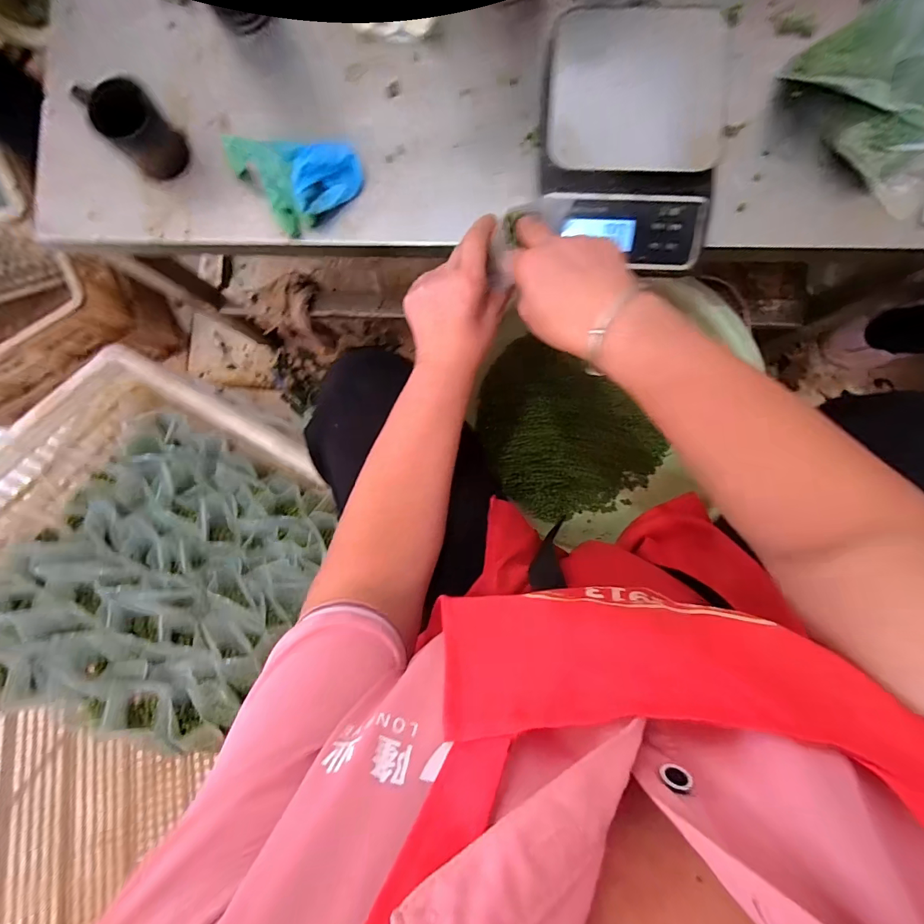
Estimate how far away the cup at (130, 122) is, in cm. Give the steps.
Opposite edges: (97, 83), (177, 177)
Real size ≈ 12.2 cm
Size in pixels = √((177 - 97)² + (177 - 83)²) = 123 px
Focal length ≈ 420 px
Distance from the camera = focal length · real size / size in pixels = 420 · 12.2 / 123 = 41.7 cm
